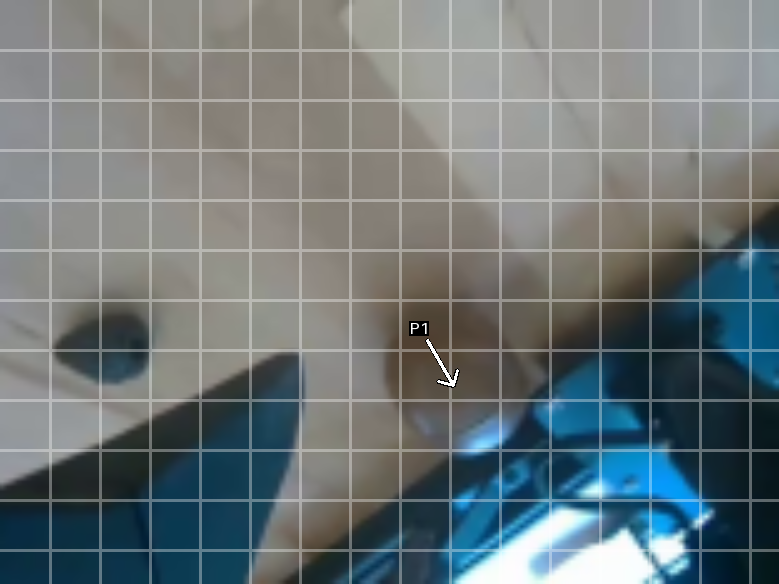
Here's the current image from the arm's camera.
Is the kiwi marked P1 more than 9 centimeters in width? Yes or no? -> No.
